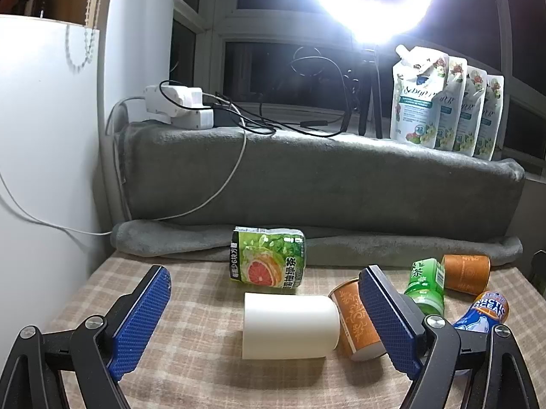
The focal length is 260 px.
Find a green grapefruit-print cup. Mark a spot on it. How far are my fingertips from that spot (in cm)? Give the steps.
Where the fingertips would meet: at (264, 264), depth ≈ 13.1 cm
Green grapefruit-print cup: at (270, 260), depth ≈ 32.6 cm
Ahead = object depth - fingertip depth = 32.6 - 13.1 = 19.5 cm
Right of the fingertips ≈ 0.7 cm
Down from the fingertips ≈ 4.7 cm
Straight-line distance = √(ahead² + right² + down²) = √(19.5² + 0.7² + 4.7²) = 20.1 cm
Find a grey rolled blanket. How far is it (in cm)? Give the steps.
Position in the image: (313, 186)
Opposite edges: (308, 259), (317, 138)
Size in pixels = √((317 - 308)² + (259 - 138)²) = 121 px
Physical size ≈ 19.2 cm
Distance = focal length · physical size / size in pixels = 260 · 19.2 / 121 = 41.3 cm
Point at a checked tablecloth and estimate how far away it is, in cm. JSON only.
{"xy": [227, 403], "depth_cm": 19.2}
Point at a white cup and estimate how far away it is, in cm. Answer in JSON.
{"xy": [290, 326], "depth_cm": 22.8}
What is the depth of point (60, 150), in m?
0.306
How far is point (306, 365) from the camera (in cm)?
24.2
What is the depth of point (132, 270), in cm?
36.5
